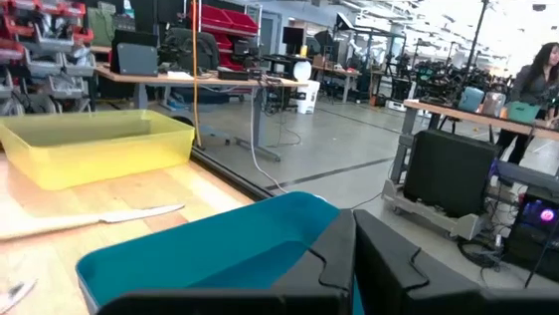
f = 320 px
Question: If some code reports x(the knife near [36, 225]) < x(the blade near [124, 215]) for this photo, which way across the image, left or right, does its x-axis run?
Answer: right

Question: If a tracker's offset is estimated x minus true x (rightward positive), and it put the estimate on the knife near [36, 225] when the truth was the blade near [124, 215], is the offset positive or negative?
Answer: negative

